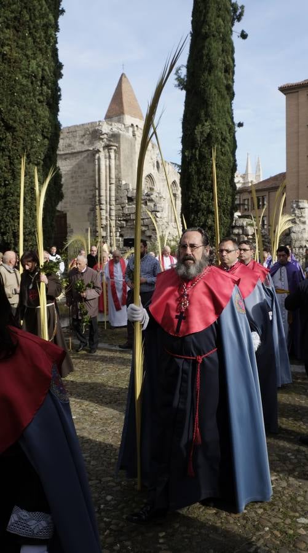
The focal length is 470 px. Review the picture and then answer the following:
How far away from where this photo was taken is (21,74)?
9.70m

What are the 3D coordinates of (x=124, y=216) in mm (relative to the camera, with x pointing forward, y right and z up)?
(25422, -1597, 3244)

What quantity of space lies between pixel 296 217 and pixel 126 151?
1092cm

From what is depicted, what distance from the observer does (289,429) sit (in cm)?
482

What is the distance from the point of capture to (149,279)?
8.05 meters

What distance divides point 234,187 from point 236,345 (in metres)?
12.5

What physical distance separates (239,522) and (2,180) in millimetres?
8088

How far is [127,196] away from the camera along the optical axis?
26.0 m

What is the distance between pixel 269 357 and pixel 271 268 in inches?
150

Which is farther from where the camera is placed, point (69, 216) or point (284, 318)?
point (69, 216)

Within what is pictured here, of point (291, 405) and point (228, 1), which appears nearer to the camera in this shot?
point (291, 405)

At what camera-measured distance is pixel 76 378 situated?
22.8ft

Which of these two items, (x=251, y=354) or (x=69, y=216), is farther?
(x=69, y=216)

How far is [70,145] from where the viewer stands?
27516 mm

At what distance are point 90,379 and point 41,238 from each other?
2.55 m

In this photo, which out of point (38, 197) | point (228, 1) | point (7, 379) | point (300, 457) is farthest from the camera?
point (228, 1)

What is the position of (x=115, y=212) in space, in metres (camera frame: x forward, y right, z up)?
(25.84, -2.13, 3.50)

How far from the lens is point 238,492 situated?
3.05 meters

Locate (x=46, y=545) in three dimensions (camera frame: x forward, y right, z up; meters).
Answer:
(1.42, -0.33, -0.81)

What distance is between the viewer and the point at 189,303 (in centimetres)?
326

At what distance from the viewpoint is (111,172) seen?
26438 millimetres

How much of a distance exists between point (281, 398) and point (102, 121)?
2345 cm

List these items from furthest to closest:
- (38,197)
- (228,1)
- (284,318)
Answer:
(228,1) > (284,318) > (38,197)
